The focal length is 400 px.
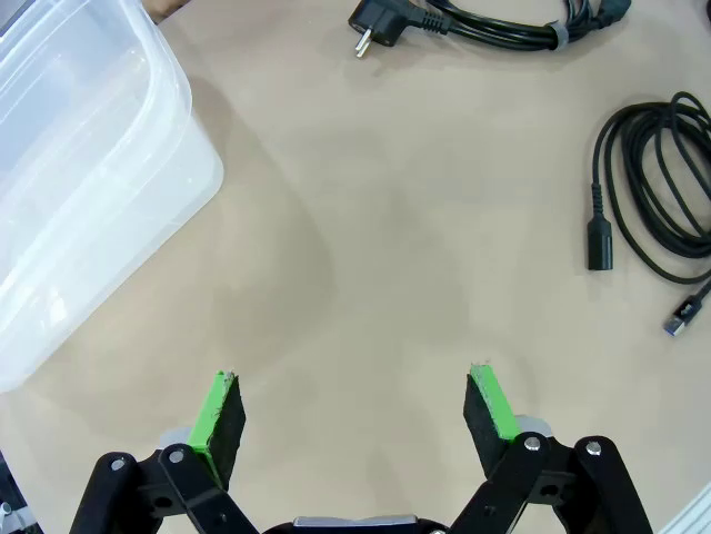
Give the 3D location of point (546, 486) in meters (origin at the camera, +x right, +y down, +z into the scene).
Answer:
(0.052, 0.058, 0.091)

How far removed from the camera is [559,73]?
0.809ft

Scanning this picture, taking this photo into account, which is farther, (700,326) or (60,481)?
(60,481)

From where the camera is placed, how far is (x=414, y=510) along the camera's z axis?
0.226 m

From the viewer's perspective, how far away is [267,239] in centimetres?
25.7

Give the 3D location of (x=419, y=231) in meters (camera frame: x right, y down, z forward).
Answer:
(0.040, -0.026, 0.246)

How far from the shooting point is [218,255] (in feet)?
0.853

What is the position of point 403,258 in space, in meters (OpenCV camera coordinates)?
(0.030, -0.009, 0.245)

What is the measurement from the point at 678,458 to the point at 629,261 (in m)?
0.156

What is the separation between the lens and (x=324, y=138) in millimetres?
261

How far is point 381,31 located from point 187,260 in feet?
0.672

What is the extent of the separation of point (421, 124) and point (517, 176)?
0.236ft

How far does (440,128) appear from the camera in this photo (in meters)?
0.252

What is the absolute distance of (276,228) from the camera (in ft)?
0.843

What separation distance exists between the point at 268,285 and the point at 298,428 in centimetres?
9.3

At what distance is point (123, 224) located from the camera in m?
0.207

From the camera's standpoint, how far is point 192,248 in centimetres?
26.3

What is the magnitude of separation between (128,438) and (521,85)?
38.9 centimetres

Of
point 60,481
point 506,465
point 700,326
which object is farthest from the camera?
point 60,481

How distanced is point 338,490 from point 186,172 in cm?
21.6

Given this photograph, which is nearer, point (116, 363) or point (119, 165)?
point (119, 165)

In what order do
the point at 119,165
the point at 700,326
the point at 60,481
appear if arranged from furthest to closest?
the point at 60,481
the point at 700,326
the point at 119,165

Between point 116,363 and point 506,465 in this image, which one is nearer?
point 506,465
